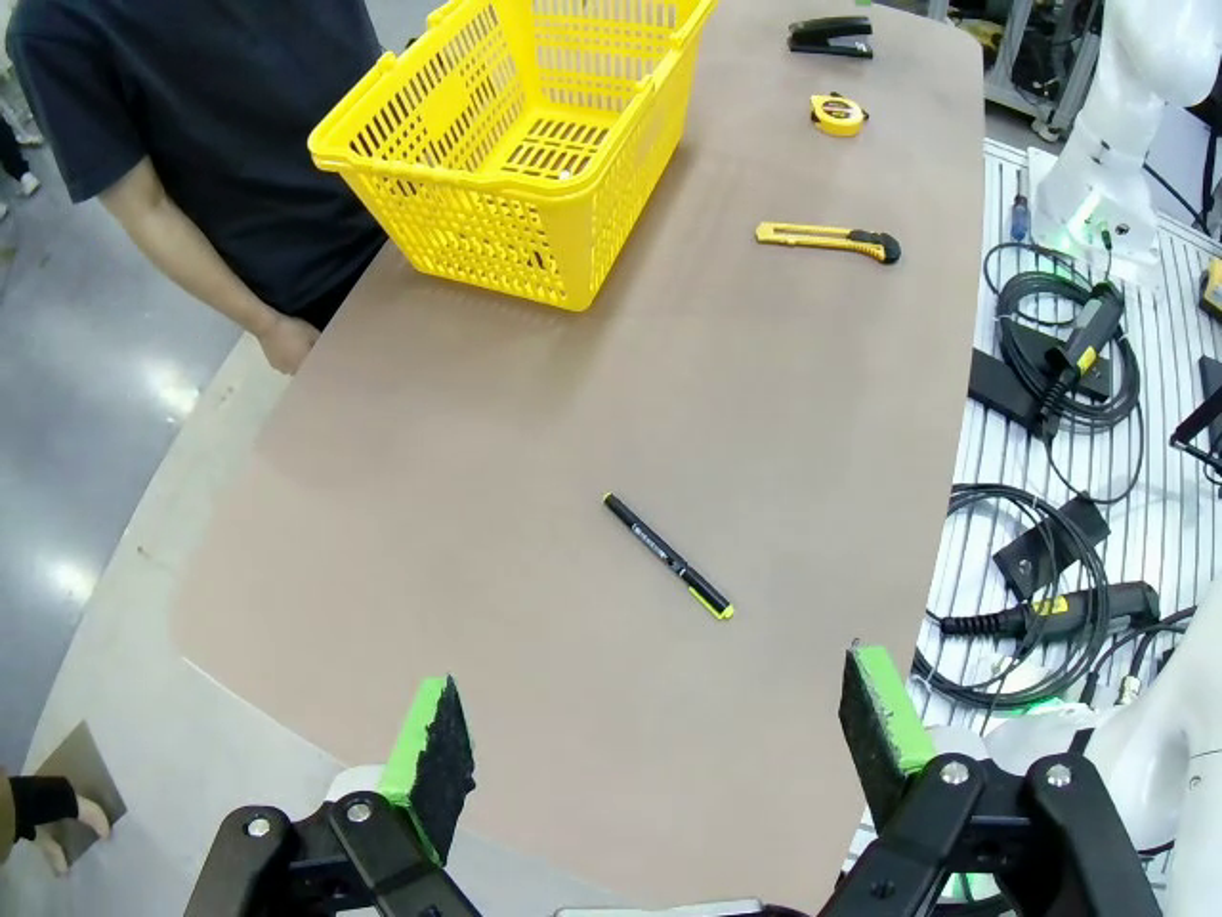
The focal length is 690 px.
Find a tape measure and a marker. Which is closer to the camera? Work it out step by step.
Tape measure: at (837, 115), depth: about 70.7 cm
Marker: at (718, 606), depth: about 49.4 cm
Depths: 49.4 < 70.7
Closer: marker
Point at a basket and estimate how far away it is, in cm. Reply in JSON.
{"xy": [506, 148], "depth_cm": 72.3}
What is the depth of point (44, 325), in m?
2.013
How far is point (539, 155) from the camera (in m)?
0.718
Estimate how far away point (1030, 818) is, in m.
0.083
